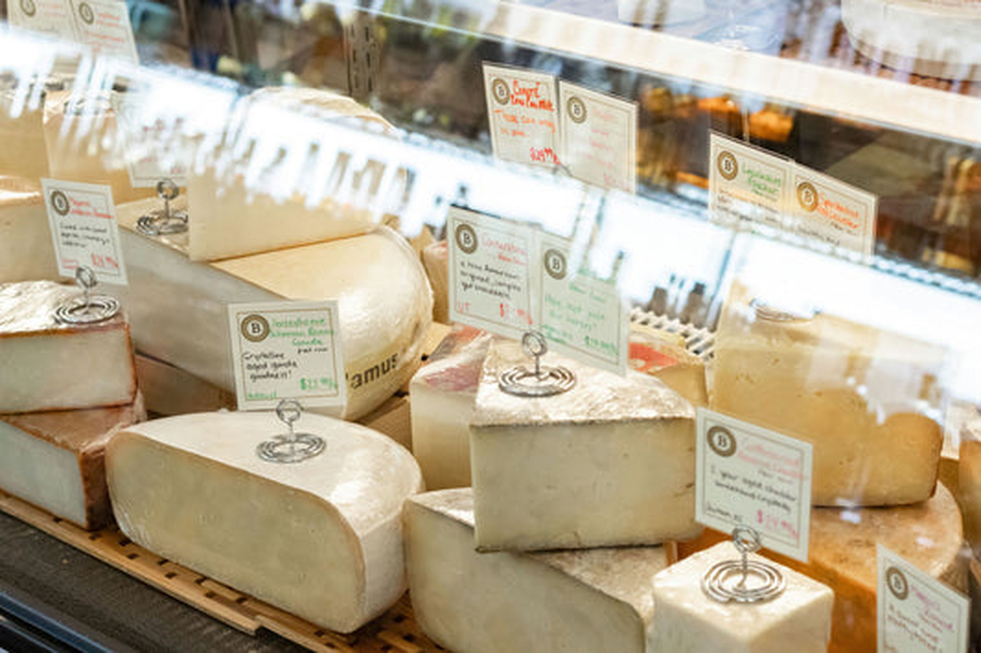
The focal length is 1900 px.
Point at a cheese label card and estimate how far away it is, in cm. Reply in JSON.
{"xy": [753, 482], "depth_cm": 117.7}
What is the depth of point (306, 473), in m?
1.334
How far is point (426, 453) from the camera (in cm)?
142.3
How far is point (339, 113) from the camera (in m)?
1.563
